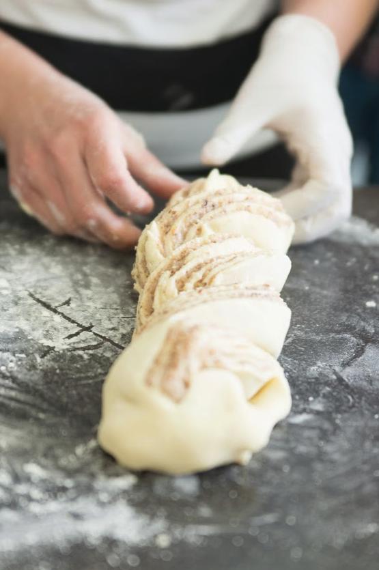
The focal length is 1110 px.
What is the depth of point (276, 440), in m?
0.613
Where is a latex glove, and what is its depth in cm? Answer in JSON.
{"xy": [298, 121], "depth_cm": 81.0}
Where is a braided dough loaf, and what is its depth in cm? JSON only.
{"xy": [203, 332], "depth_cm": 59.0}
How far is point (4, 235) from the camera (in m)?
0.794
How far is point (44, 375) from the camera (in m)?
0.649
